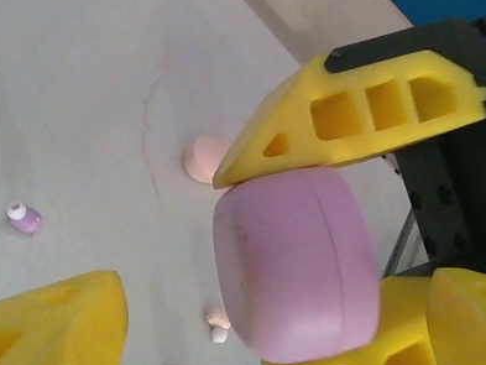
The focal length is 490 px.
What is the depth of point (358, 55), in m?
0.113
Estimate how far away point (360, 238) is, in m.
0.095
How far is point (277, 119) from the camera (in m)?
0.110
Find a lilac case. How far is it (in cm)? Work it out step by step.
Pixel: (294, 270)
Edge pixels: (293, 170), (293, 363)
Size in the image = 363 - 170 = 193 px
Physical size ≈ 3.8 cm
Distance from the camera = focal length · physical size / size in the image = 490 · 3.8 / 193 = 9.6 cm
